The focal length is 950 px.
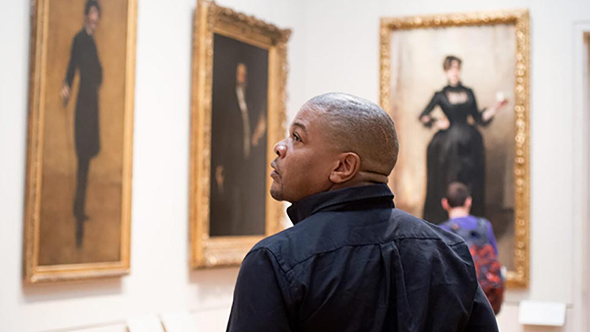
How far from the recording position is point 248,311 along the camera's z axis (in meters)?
2.88

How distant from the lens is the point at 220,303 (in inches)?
418

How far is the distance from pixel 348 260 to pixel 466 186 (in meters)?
9.16

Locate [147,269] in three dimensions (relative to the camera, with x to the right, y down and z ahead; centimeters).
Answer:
(-146, 103, 941)

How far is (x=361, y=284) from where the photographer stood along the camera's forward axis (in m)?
2.98

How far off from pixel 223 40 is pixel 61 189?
10.6ft

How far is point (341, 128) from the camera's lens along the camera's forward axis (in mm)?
3149

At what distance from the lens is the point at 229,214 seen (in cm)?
1070

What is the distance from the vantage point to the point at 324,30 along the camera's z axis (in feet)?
42.0

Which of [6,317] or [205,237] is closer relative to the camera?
[6,317]

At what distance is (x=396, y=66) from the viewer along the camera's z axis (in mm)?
12373

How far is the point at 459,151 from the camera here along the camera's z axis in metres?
12.0

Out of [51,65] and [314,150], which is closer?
[314,150]

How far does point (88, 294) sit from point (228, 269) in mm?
2508

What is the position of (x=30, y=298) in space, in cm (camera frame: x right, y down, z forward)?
(-217, 109, 780)

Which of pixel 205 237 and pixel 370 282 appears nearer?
pixel 370 282

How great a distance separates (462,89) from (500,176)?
47.8 inches

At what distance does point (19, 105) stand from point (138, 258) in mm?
2228

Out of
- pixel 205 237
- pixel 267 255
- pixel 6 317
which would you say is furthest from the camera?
pixel 205 237

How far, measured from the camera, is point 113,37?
8741mm

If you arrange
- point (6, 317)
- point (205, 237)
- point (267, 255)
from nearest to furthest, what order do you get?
point (267, 255)
point (6, 317)
point (205, 237)

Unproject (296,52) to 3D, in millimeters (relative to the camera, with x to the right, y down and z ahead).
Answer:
(26, -1512, 12653)

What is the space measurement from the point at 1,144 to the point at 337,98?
16.4 feet
